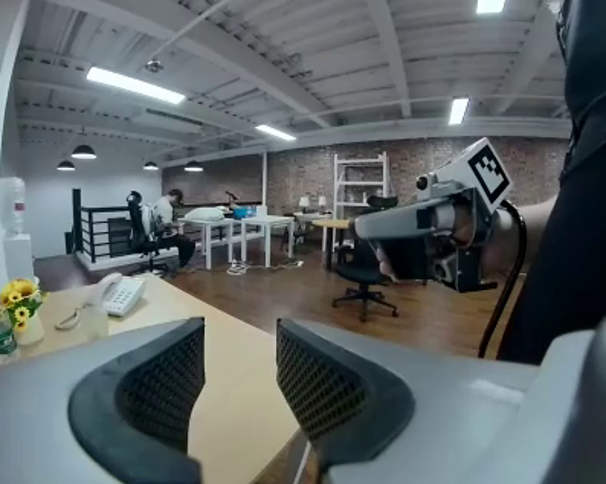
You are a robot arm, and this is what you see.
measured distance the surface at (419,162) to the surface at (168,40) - 4.82 m
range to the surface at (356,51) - 2.37 m
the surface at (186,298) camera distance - 0.83 m
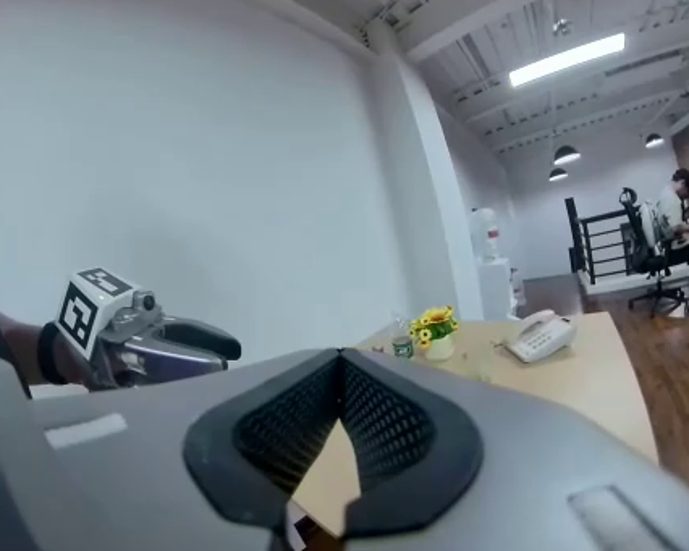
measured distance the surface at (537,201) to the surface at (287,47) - 5.77 m
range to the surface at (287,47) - 0.97 m
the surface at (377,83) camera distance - 1.43 m
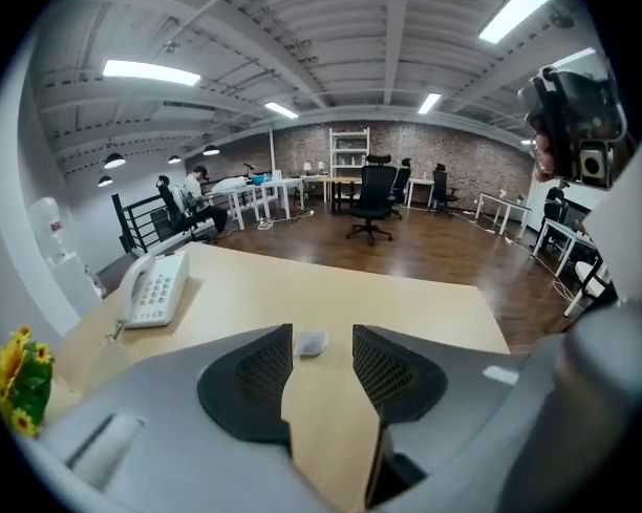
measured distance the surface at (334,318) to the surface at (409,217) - 3.60 m
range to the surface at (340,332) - 0.25 m
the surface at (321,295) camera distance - 0.32 m
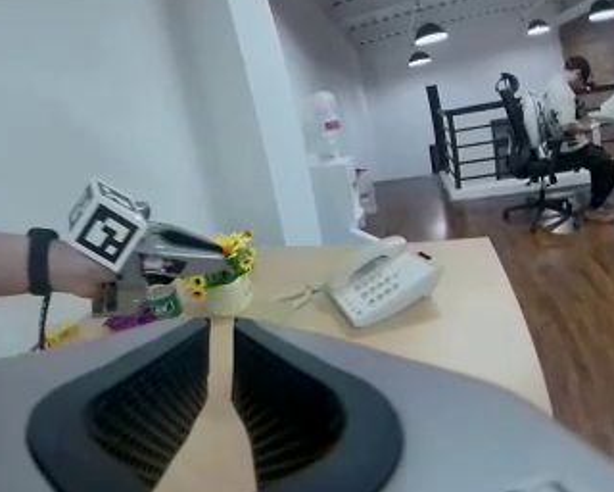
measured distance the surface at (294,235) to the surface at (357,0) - 4.50 m
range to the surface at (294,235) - 1.46 m
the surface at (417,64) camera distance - 4.78 m
